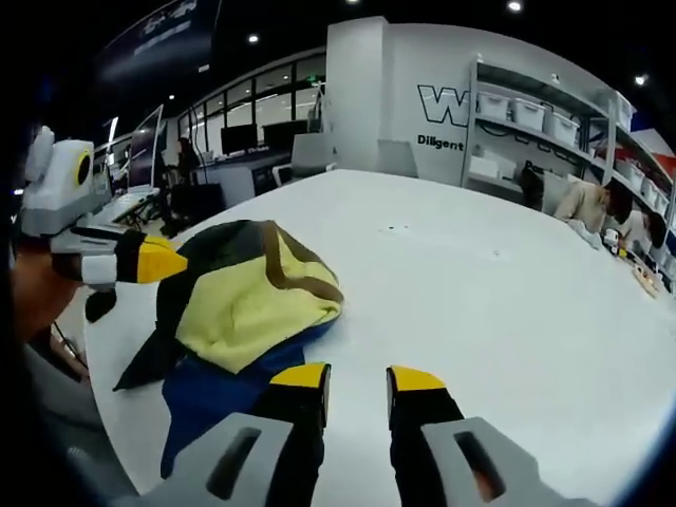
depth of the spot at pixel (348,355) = 20.9 cm
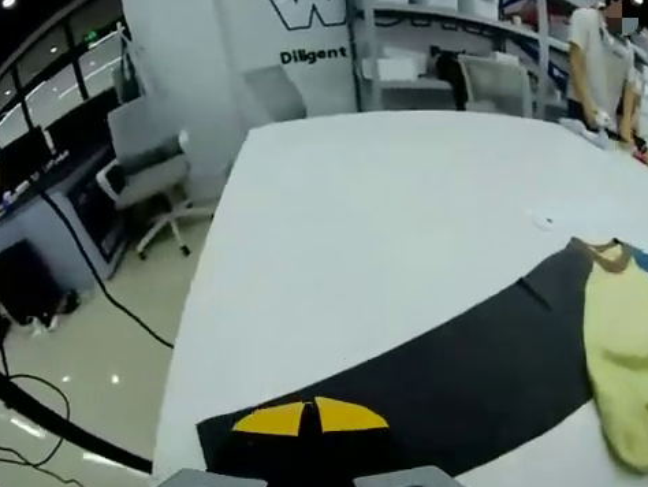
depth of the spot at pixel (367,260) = 29.7 cm
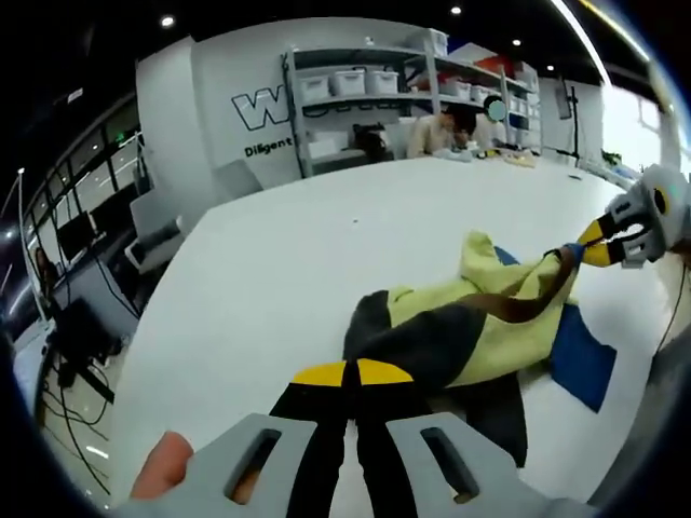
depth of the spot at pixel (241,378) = 19.8 cm
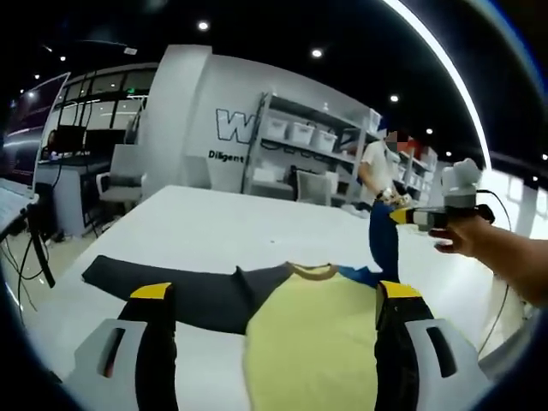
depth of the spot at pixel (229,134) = 237.8 cm
